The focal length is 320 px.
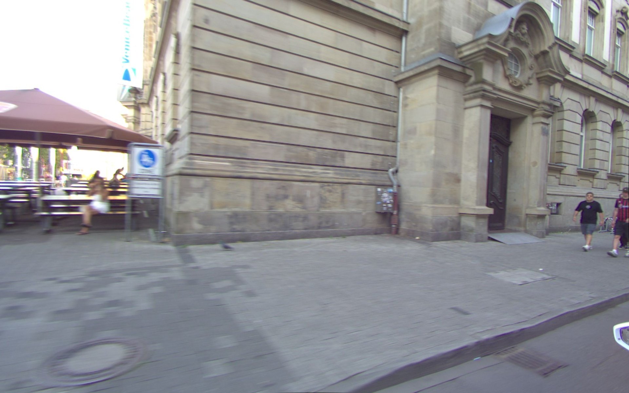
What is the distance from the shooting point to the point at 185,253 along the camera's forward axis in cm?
646

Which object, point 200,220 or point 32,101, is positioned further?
point 32,101

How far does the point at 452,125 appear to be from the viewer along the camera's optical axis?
9624 millimetres

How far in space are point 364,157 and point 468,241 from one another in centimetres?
387

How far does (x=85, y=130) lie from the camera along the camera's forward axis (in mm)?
6958

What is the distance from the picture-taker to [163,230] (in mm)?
8267

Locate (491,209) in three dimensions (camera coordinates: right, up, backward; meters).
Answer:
(6.22, -0.36, -11.50)

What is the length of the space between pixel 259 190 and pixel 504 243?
7.23 m

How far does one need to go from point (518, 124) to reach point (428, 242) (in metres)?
6.00

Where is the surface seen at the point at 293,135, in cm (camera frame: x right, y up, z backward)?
(-63, 164, -862)

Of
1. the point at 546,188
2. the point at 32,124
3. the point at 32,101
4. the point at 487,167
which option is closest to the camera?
the point at 32,124

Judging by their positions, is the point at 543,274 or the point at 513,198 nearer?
the point at 543,274

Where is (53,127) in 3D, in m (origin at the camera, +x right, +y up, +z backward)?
(-5.57, 1.46, -6.82)

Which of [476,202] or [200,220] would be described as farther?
[476,202]

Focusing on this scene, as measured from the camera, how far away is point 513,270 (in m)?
6.61

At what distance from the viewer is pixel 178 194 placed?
7043 mm

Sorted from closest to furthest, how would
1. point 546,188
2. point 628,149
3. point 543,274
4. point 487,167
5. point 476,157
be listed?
point 543,274
point 476,157
point 487,167
point 546,188
point 628,149

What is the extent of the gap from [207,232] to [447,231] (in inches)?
264

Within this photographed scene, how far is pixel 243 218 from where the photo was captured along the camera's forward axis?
7.75 m

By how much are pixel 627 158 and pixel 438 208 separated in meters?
18.9

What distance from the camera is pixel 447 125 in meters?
9.52

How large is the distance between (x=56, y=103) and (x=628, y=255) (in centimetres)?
1536

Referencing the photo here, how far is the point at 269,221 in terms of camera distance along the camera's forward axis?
8063 mm
